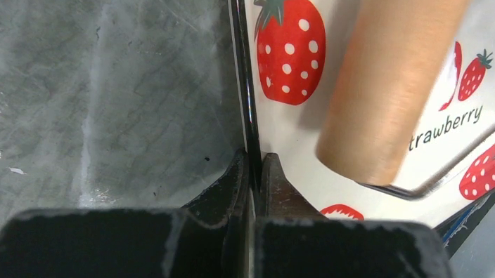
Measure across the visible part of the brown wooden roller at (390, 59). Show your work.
Physical span ≈ 3.7 cm
Edges: (348, 45), (436, 76)
Span in pixels = √((436 − 348)² + (76 − 45)²) = 93 px
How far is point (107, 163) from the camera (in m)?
0.120
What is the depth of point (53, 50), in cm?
9.8
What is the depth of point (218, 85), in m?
0.132
